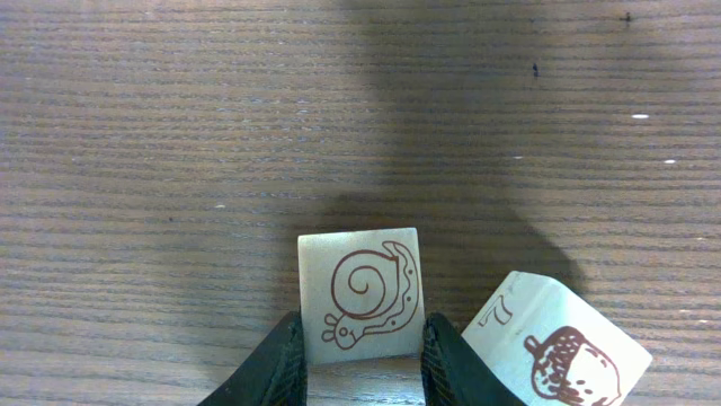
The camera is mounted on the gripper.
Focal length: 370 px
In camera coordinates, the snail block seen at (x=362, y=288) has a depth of 9 cm.
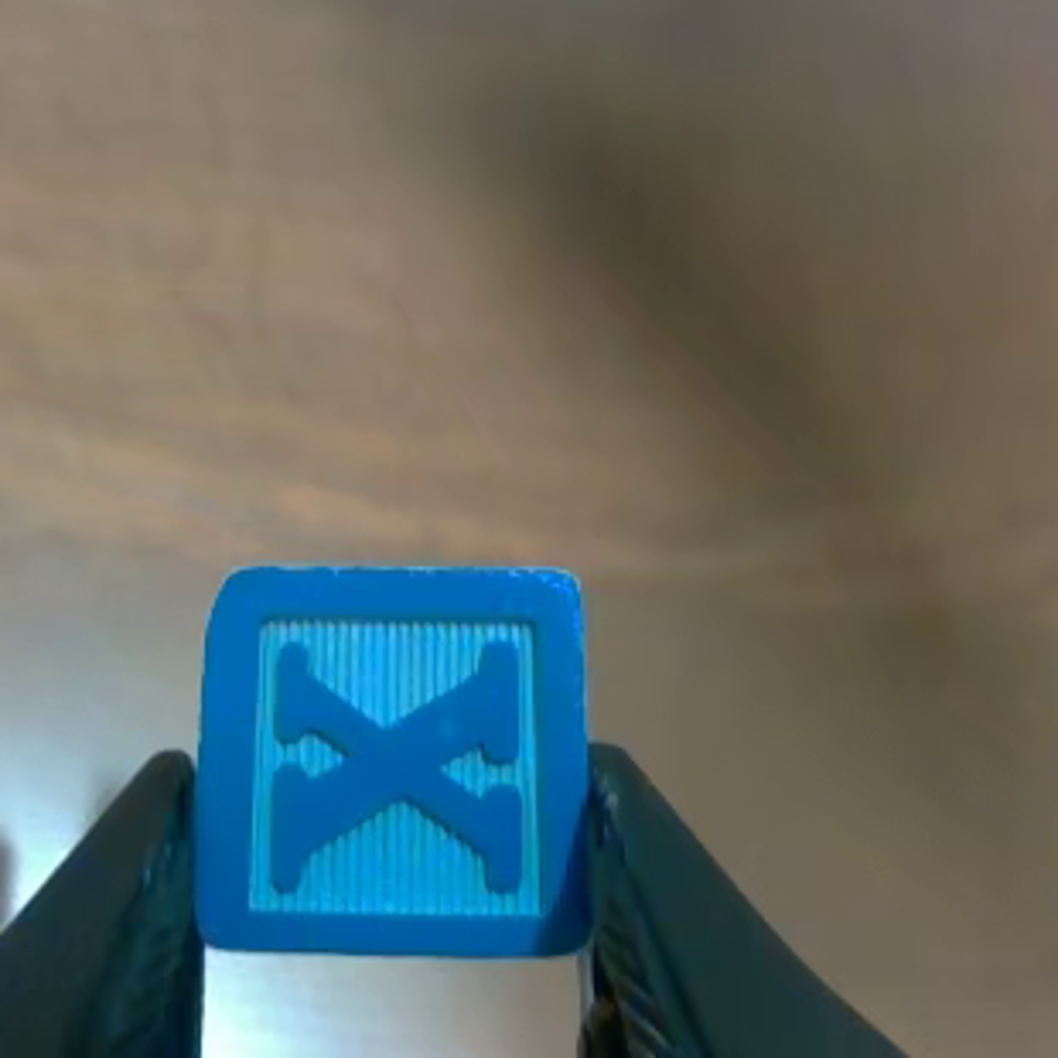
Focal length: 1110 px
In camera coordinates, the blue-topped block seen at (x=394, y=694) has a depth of 9 cm.
